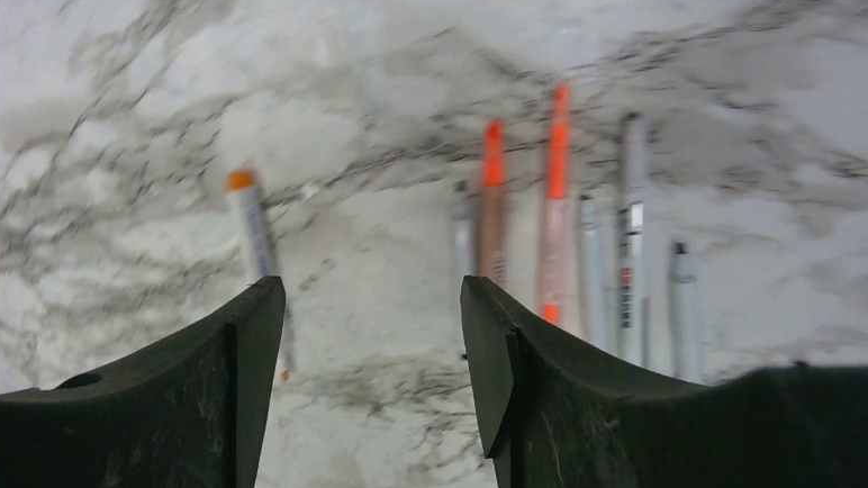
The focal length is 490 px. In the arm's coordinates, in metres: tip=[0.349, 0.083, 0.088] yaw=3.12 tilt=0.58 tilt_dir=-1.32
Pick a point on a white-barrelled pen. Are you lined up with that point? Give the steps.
White-barrelled pen: at (685, 309)
Spot straight below the gripper: (407, 214)
Error right in the picture ≈ 0.125 m
Error up in the picture ≈ -0.039 m
Picture right, in the arm's axes = (cos(yaw), sin(yaw)) = (cos(3.12), sin(3.12)) = (-1.000, 0.022)
Picture up, in the arm's axes = (-sin(yaw), cos(yaw)) = (-0.022, -1.000)
Move = error right × picture right + error up × picture up = 0.125 × (-1.000, 0.022) + (-0.039) × (-0.022, -1.000) = (-0.124, 0.042) m
Goal = tip + move = (0.349, 0.083) + (-0.124, 0.042) = (0.225, 0.125) m
Length of the move = √((-0.124)² + 0.042²) = 0.131 m
Lined up (within 0.02 m)? 0.131 ≥ 0.02, so no
